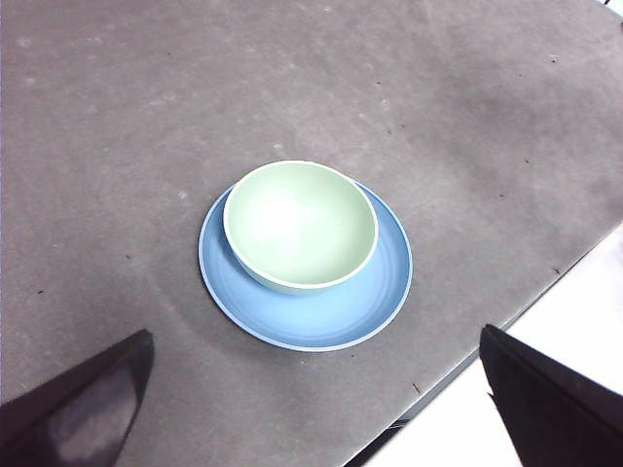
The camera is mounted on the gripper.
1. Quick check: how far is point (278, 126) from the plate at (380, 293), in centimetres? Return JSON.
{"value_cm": 23.7}
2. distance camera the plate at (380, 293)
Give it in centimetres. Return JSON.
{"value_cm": 41.6}
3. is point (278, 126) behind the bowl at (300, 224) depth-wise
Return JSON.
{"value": true}
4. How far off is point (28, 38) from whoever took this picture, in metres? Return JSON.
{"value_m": 0.529}
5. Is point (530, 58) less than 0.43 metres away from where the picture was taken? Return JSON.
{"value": false}
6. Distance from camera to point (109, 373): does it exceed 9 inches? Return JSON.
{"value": false}
